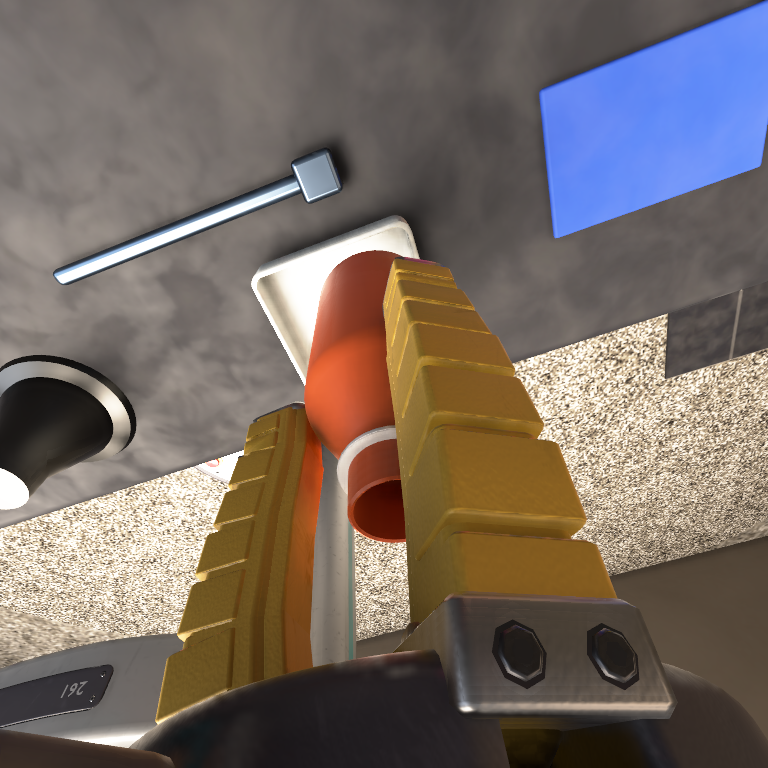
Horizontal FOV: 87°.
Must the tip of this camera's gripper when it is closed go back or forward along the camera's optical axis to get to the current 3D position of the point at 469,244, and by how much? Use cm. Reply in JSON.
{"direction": "forward", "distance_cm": 10.7}

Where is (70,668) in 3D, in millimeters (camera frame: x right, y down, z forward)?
(-282, 256, 365)

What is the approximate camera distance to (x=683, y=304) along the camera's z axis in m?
0.282

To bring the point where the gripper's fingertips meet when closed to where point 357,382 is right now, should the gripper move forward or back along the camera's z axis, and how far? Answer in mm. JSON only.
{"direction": "back", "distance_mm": 26}

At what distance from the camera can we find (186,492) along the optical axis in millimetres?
1428

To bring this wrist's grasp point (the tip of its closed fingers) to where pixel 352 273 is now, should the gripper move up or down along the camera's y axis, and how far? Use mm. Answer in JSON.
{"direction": "up", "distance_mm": 50}

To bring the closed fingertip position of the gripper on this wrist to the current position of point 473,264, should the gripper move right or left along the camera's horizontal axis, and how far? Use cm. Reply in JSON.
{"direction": "right", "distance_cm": 5.5}

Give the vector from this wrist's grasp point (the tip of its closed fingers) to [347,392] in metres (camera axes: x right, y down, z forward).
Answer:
(-0.012, -0.002, -0.025)

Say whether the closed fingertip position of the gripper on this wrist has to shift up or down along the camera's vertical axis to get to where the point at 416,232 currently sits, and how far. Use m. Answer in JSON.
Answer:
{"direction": "up", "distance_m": 0.095}

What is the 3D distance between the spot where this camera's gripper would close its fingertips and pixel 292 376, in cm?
16.1

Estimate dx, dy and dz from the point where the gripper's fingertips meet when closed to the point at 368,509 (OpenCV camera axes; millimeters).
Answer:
(-5, 30, -29)

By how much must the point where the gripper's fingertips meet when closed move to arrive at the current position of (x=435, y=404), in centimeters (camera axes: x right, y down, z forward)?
(0.6, -0.2, -8.5)

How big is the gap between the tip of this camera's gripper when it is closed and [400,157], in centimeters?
15.0

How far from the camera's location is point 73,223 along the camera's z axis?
225mm

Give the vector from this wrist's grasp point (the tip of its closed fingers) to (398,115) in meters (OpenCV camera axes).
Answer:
(0.006, -0.144, 0.069)

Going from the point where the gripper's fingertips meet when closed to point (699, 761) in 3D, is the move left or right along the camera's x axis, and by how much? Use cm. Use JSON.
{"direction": "right", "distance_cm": 2.4}

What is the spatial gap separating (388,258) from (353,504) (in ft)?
0.383

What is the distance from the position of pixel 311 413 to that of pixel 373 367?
0.028 metres

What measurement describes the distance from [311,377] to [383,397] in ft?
0.093

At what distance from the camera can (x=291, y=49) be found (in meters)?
0.193
